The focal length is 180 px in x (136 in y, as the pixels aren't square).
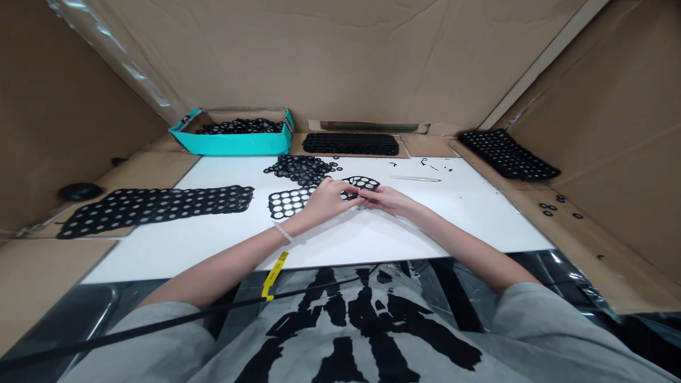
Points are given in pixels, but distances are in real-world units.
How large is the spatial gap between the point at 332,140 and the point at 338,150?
4.7cm

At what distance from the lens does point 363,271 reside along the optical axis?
39.0cm

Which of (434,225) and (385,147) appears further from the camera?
(385,147)

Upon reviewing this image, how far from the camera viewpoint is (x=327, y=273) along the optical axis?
0.400 meters

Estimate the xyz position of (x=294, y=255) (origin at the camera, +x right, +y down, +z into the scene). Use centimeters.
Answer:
(-8.4, 15.8, 33.3)

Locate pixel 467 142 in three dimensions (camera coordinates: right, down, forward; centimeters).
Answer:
(48.1, -24.6, 63.8)

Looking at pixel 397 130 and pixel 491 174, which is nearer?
pixel 491 174

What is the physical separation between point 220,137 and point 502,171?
0.832 m

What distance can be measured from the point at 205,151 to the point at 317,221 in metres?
0.468

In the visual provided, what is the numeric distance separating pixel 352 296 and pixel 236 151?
562mm

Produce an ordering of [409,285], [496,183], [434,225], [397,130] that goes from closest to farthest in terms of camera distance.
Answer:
[434,225] → [409,285] → [496,183] → [397,130]

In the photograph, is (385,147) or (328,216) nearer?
(328,216)

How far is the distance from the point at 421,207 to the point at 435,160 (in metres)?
0.351

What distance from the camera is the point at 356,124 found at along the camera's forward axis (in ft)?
2.244

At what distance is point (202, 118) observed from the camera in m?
0.591

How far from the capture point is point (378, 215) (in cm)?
40.7

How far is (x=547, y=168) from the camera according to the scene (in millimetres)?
499

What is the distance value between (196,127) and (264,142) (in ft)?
0.894

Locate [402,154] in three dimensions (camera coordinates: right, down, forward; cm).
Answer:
(21.6, -16.9, 59.5)

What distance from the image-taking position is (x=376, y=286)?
0.362 meters

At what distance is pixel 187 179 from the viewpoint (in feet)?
1.562

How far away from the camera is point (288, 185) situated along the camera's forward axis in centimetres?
46.9

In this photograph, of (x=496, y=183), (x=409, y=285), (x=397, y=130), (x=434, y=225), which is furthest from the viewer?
(x=397, y=130)
